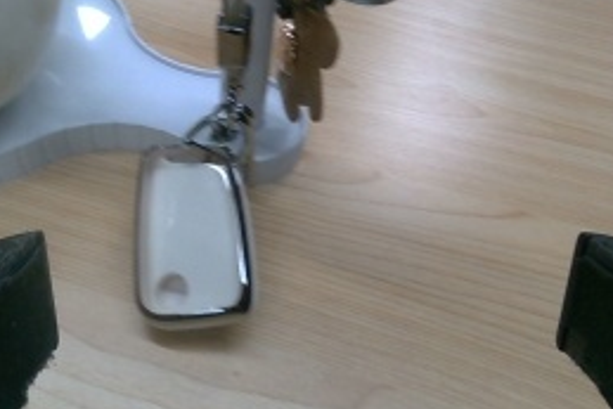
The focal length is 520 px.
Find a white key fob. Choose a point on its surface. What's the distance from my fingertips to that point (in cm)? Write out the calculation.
Where the fingertips would meet: at (304, 249), depth ≈ 11.2 cm
White key fob: at (192, 235), depth ≈ 17.4 cm
Forward = object depth - fingertip depth = 17.4 - 11.2 = 6.2 cm
Right of the fingertips ≈ -3.3 cm
Down from the fingertips ≈ -0.1 cm
Total distance = √(forward² + right² + down²) = √(6.2² + (-3.3)² + (-0.1)²) = 7.0 cm
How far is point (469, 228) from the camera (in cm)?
21.6
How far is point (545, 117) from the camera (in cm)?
26.6
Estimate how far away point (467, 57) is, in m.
0.292
